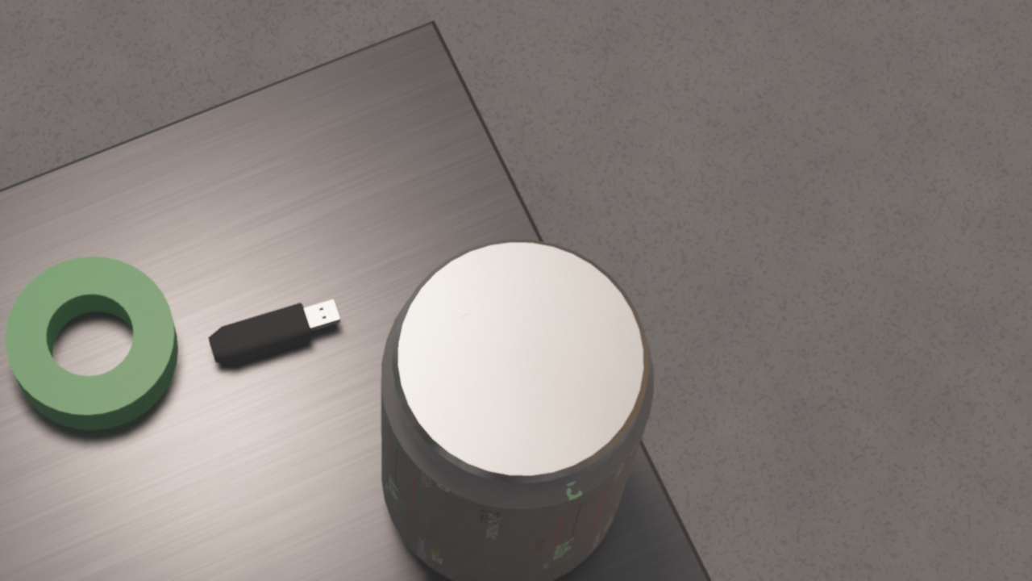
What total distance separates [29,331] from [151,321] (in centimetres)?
4.5

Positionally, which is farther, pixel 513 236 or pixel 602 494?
pixel 513 236

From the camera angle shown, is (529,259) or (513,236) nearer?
(529,259)

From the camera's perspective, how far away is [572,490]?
2.541 feet

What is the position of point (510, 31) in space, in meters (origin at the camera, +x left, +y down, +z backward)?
(0.004, -0.195, -1.822)

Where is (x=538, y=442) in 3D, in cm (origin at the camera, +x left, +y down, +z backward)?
(-0.7, 4.8, -76.1)

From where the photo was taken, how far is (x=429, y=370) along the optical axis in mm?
767

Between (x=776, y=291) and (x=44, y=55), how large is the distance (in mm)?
569

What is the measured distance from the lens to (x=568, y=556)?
856mm

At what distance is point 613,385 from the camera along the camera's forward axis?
769 mm

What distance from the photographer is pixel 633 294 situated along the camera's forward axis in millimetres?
1753

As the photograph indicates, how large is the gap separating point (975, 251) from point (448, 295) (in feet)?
3.496

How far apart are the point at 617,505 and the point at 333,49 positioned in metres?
0.993

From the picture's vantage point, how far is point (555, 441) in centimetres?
76.1

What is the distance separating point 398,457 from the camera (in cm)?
79.7

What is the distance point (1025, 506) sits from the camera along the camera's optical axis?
1.713 meters

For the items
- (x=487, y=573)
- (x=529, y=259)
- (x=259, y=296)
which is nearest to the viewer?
(x=529, y=259)

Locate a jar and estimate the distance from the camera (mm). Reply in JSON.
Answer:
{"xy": [512, 411], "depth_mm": 764}
